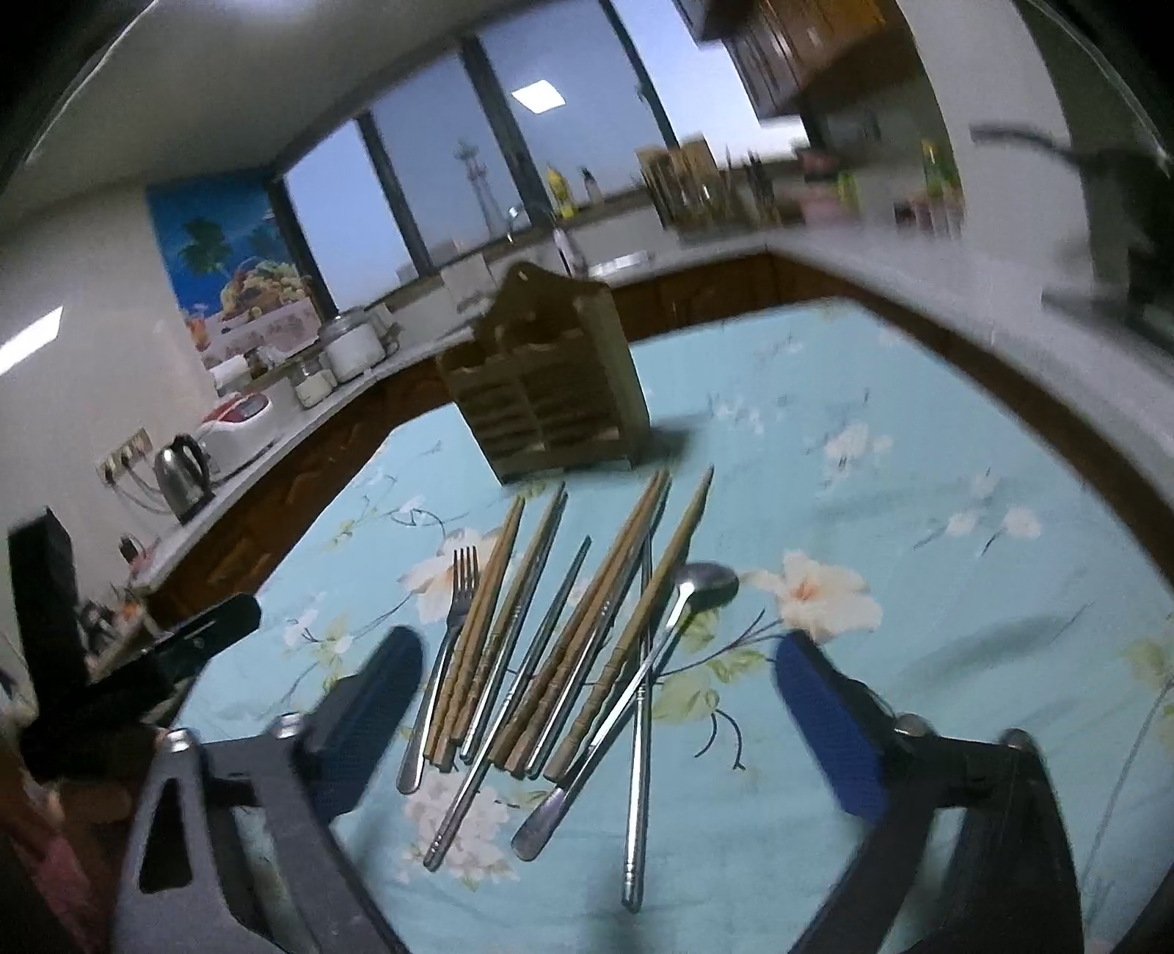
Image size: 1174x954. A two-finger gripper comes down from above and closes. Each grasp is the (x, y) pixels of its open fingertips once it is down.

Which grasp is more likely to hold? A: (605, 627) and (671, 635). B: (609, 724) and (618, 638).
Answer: A

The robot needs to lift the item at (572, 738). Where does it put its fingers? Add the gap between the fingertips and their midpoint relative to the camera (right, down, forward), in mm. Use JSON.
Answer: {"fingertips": [[619, 613], [669, 619]], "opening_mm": 29, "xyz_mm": [24, 59, 230]}

